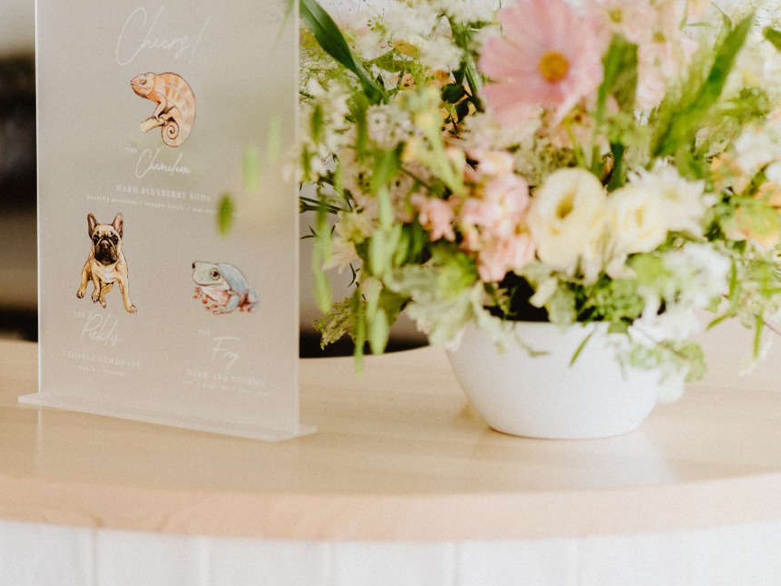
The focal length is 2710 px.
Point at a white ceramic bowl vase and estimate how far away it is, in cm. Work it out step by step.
Pixel: (553, 380)
Opposite edges: (450, 364), (657, 398)
Span in the image = √((657 - 450)² + (398 - 364)²) = 210 px
Actual span ≈ 11.3 cm
Depth = focal length × actual span / span in the image = 2710 × 11.3 / 210 = 145.8 cm
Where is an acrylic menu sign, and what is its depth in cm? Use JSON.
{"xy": [160, 204], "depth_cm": 150.8}
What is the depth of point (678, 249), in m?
1.417
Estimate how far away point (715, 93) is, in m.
1.398
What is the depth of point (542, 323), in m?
1.439
